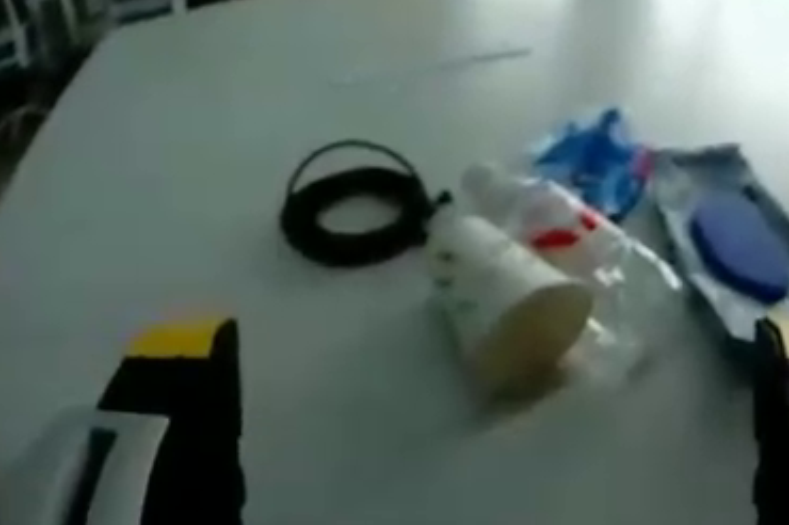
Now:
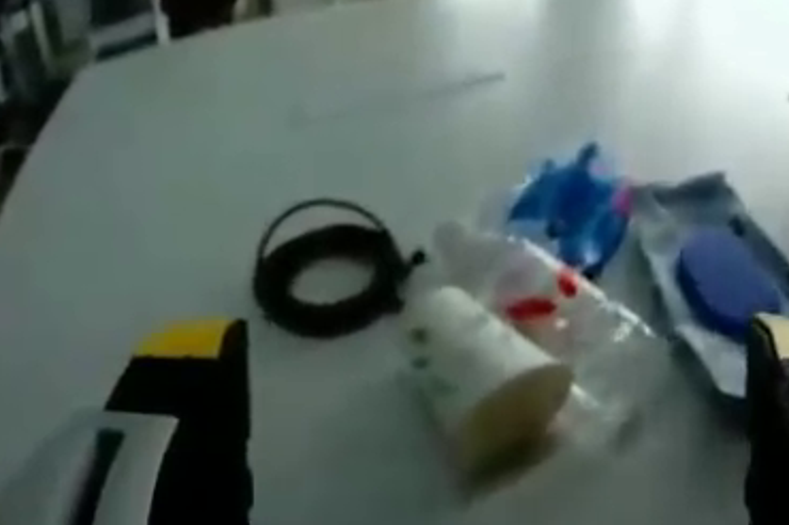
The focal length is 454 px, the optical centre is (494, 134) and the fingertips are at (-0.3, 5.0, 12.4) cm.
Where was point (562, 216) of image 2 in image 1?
[585, 171]
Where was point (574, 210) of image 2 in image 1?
[596, 165]
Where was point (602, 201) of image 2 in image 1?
[622, 163]
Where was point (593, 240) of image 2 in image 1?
[613, 195]
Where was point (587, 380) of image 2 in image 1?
[604, 318]
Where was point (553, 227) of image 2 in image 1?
[576, 177]
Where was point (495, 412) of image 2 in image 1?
[515, 334]
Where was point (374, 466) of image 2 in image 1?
[395, 387]
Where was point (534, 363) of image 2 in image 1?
[555, 281]
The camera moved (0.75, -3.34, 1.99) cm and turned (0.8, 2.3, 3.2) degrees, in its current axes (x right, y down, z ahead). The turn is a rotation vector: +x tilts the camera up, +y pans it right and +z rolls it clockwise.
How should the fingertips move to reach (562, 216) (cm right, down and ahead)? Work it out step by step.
In image 1: (585, 171)
Lens distortion: small
Without the rotation = (585, 171) rotated by (-0.8, -2.3, -3.2) degrees = (568, 172)
Parallax in y = 172 - 216 = -44 px
Pixels from centre = 172 - 134 = 38 px
Depth = (focal length * move down - pixels from centre * move ahead) / parallax = (454 * (-3.34) - 38 * 1.99) / (-44) = (-1516.36 - 75.62) / (-44) = -1591.98 / (-44) = 36.2 cm
Right of the camera ~ 5.6 cm
Down from the camera ~ 6.7 cm
From the fingertips = (right, down, depth) - fingertips = (5.6, 6.7, 36.2) - (-0.3, 5.0, 12.4) = (5.9, 1.7, 23.8) cm
Between the fingers? no
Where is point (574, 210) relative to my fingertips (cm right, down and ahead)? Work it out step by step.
In image 1: (596, 165)
Lens distortion: small
Without the rotation = (596, 165) rotated by (-0.8, -2.3, -3.2) degrees = (579, 166)
Parallax in y = 166 - 210 = -44 px
Pixels from centre = 166 - 134 = 32 px
Depth = (focal length * move down - pixels from centre * move ahead) / parallax = (454 * (-3.34) - 32 * 1.99) / (-44) = (-1516.36 - 63.68) / (-44) = -1580.04 / (-44) = 35.9 cm
Right of the camera ~ 6.5 cm
Down from the camera ~ 6.1 cm
From the fingertips = (right, down, depth) - fingertips = (6.5, 6.1, 35.9) - (-0.3, 5.0, 12.4) = (6.8, 1.1, 23.5) cm
Between the fingers? no
